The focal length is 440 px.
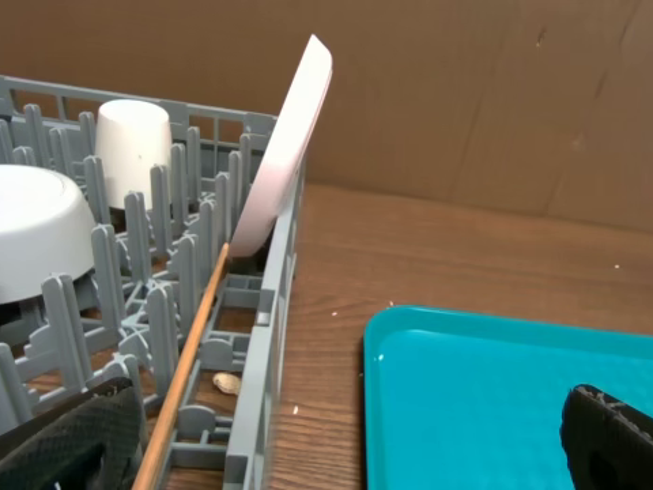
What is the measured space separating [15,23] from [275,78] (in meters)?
0.303

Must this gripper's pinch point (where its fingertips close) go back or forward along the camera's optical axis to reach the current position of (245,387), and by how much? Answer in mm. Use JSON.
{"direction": "forward", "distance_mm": 78}

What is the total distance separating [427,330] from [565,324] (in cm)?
14.8

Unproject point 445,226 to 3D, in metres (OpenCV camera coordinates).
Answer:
(0.153, -0.023, 0.557)

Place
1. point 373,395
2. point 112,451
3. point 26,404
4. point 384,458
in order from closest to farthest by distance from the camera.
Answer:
point 112,451 < point 26,404 < point 384,458 < point 373,395

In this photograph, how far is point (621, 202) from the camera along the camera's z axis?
2.007 ft

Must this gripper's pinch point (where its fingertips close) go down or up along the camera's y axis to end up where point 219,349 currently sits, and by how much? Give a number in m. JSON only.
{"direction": "down", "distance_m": 0.034}

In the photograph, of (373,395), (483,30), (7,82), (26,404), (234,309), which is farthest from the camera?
(483,30)

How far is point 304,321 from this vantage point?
0.370m

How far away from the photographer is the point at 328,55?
273mm

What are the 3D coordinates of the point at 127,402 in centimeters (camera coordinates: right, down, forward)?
(-4.1, 3.3, 9.3)

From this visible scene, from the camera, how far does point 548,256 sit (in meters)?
0.525

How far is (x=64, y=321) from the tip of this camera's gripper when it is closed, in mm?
201

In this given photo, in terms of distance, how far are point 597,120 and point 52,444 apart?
65.1cm

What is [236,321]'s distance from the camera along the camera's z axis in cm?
35.6

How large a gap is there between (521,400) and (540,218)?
1.234 ft

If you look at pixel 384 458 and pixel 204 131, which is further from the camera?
pixel 204 131

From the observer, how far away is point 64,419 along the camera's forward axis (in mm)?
75

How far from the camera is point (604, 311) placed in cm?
43.8

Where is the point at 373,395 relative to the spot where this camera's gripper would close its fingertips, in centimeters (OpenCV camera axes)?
(2.8, 6.9, 20.7)

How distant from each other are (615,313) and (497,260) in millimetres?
131

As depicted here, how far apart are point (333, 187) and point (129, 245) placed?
1.084 feet

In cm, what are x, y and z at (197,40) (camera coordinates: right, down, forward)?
(-15.0, -24.1, 52.9)

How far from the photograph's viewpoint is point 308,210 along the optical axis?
54.6 centimetres

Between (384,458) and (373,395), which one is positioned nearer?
(384,458)

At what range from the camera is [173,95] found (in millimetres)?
567

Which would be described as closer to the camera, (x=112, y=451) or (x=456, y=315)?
(x=112, y=451)
